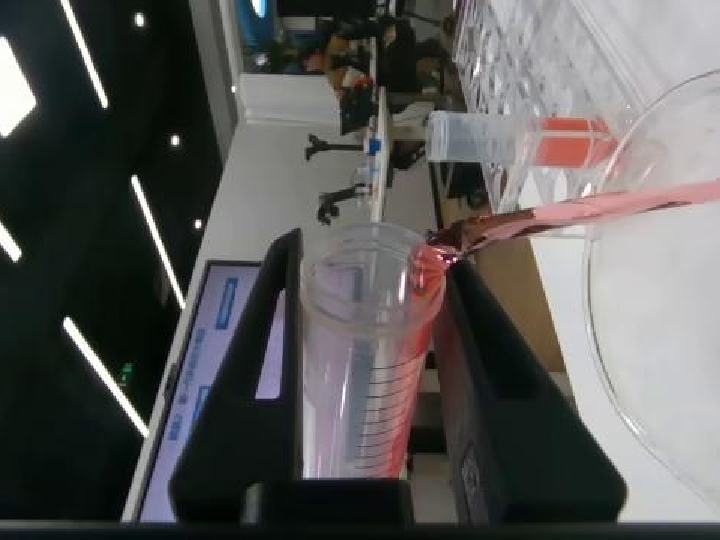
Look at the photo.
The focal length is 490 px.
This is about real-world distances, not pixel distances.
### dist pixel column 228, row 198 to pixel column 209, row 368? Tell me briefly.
Roughly 1.86 metres in a straight line.

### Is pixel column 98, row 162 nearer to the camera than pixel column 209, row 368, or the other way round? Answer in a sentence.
Pixel column 209, row 368 is closer.

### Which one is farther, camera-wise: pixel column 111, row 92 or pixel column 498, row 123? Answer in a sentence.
The more distant is pixel column 111, row 92.

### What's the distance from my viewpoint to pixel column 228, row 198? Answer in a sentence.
It's about 4.38 metres away.

